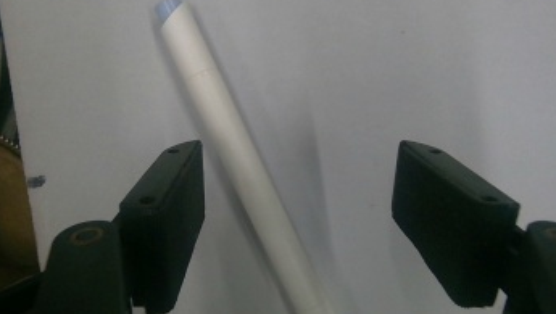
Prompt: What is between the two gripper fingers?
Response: It is a long, thin white stick that looks like a pen.

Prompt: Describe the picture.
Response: A slim white pen-like object with a bluish tip lies on a pale surface between two dark gripper fingers.

Prompt: From the camera's point of view, is the pen at x=242, y=160 more than 60 mm away?
Response: Yes

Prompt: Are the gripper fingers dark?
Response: Yes, the gripper fingers are dark.

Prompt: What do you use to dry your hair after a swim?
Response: A towel

Prompt: How far apart are the point at x=442, y=195 and the pen at x=242, y=160 in real space, point to point?
Response: 68 mm

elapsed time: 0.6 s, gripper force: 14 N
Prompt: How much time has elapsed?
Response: 0.6 s

Prompt: Camera-to-point at x=266, y=145 range?
Response: I'd estimate 135 mm.

Prompt: what is distance of the point at x=442, y=195 to the camera
Response: That's 81 mm.

